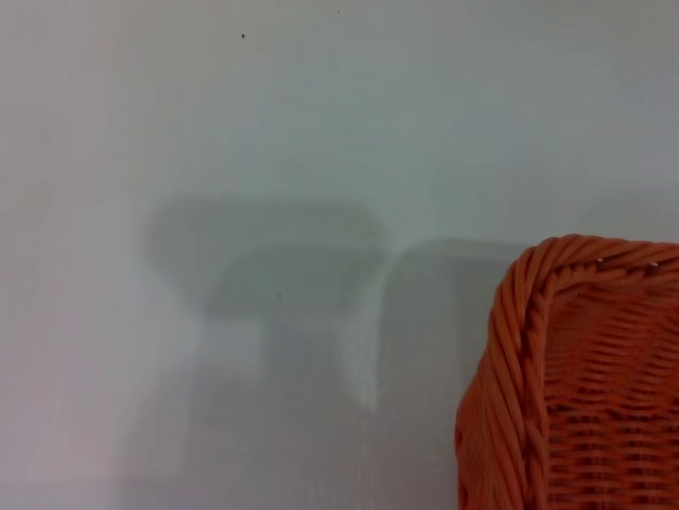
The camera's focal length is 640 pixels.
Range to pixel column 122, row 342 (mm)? 249 mm
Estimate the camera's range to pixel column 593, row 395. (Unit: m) 0.263 m
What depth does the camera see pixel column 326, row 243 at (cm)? 27.8 cm
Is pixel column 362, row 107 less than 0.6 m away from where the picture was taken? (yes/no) yes
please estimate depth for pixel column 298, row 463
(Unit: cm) 24.5 cm
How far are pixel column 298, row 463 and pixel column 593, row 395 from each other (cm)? 12.1 cm
